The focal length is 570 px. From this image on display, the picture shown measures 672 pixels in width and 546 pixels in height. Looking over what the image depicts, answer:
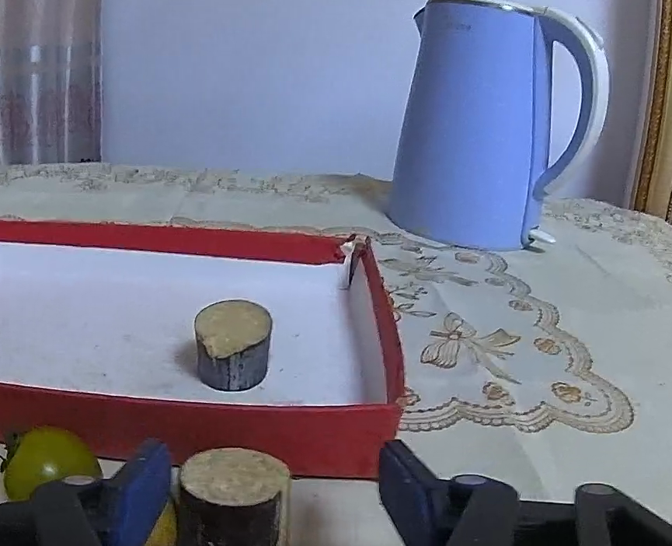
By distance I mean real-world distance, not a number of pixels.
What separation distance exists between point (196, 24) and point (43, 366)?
114.6cm

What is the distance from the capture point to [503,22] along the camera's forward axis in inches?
18.51

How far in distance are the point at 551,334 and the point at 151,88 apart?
119.7 centimetres

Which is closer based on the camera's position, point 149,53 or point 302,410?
point 302,410

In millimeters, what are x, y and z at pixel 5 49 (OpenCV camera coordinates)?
(-734, -526, 1098)

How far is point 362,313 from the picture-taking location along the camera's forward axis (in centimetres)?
32.9

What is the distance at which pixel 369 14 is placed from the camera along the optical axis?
1.10 m

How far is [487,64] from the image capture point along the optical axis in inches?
19.05

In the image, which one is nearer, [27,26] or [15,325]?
[15,325]

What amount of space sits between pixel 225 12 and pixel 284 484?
1224mm

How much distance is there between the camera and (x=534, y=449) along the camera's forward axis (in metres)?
0.24

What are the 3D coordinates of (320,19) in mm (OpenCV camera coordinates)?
(-23, -526, 1131)

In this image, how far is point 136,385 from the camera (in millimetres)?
256

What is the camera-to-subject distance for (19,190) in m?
0.55

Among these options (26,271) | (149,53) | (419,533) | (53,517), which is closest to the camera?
(53,517)

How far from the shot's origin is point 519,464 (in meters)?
0.23

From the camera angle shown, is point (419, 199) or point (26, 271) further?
point (419, 199)

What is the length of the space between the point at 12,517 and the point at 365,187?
0.64 meters

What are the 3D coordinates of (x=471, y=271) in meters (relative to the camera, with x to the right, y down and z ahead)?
(0.111, -0.002, 0.468)

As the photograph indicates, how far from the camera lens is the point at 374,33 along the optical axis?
1108 millimetres

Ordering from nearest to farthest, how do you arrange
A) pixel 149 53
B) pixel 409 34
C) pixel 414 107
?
1. pixel 414 107
2. pixel 409 34
3. pixel 149 53

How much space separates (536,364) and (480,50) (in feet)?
0.97

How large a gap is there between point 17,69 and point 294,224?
1016 mm
